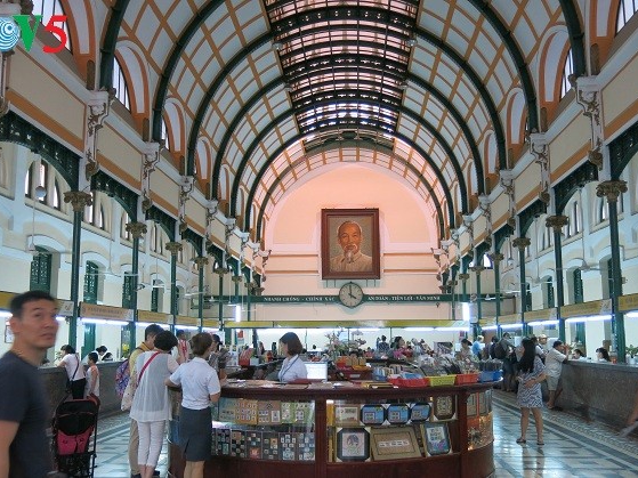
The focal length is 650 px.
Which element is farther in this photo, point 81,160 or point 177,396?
point 81,160

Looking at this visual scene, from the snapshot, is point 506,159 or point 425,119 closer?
point 506,159

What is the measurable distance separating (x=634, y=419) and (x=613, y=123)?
900cm

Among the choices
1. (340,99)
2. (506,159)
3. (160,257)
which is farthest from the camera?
(340,99)

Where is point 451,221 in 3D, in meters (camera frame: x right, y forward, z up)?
(7.19, 35.51, 0.93)

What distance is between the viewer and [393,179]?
148 ft

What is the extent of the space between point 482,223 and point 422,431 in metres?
22.0

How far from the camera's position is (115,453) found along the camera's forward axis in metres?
9.52

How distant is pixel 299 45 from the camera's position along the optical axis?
28640mm

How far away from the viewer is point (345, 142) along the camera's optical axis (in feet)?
140

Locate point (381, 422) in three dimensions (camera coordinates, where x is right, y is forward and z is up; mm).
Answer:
(645, 6719, -1888)

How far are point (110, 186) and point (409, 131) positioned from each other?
23142mm

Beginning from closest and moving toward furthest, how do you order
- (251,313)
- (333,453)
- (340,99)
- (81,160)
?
(333,453) < (81,160) < (340,99) < (251,313)

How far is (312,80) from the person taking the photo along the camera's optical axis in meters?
32.5

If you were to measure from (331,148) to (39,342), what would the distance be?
1590 inches

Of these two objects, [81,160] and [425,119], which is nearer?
[81,160]

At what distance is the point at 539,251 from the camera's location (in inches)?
1040

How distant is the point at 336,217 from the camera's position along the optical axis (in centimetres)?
4413

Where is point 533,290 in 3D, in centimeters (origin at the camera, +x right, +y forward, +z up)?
(902, 2749, -216)

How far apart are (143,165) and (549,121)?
11474 mm

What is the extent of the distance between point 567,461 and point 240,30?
18739mm

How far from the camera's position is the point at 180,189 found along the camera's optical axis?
22683mm

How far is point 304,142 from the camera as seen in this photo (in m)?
40.7
